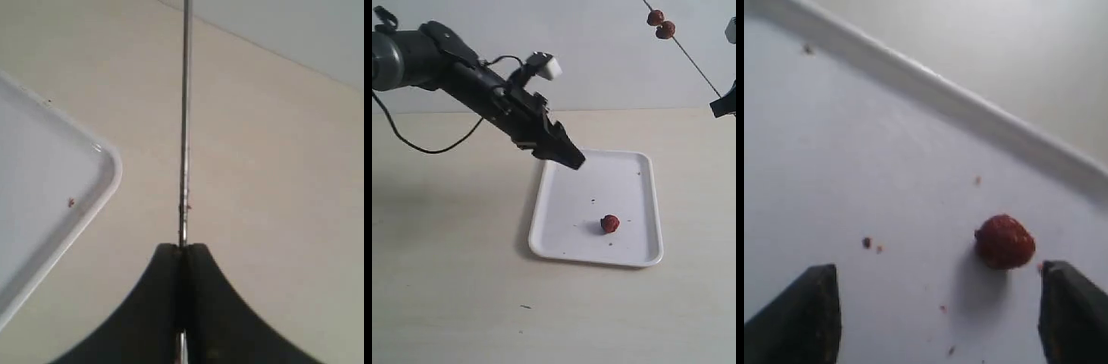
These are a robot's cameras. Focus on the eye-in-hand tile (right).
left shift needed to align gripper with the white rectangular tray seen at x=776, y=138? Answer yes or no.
yes
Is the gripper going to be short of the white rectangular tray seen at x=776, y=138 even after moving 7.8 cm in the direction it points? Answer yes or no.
yes
